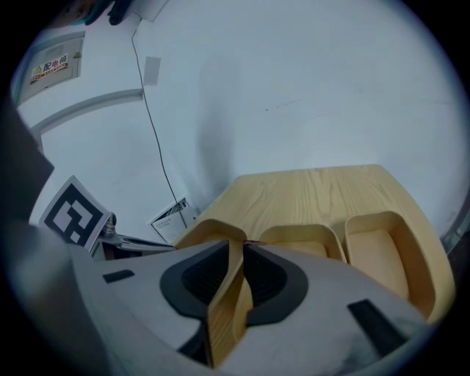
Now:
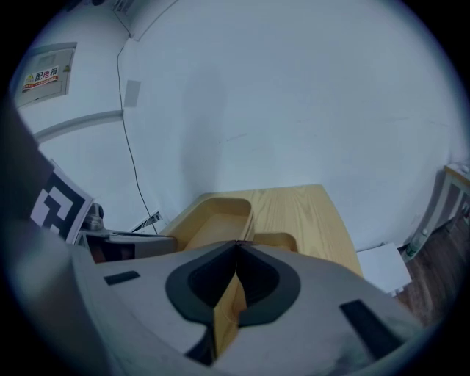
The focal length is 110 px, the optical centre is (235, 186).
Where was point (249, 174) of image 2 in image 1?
[305, 149]
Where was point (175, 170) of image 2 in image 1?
[208, 148]
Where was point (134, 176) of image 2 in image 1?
[158, 158]
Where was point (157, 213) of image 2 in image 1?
[183, 199]
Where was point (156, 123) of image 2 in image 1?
[183, 96]
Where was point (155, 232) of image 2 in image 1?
[182, 219]
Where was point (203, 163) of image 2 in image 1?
[245, 137]
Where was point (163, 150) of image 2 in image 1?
[192, 126]
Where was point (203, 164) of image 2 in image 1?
[245, 138]
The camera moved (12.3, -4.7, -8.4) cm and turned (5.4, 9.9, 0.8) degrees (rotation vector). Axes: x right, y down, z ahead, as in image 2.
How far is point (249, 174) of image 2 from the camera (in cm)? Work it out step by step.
Match in image 1: (305, 149)
Lens distortion: too large to triangulate
Estimated depth ≈ 47.8 cm
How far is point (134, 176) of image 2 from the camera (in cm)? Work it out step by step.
Match in image 1: (158, 158)
Lens distortion: too large to triangulate
Estimated depth ≈ 61.9 cm
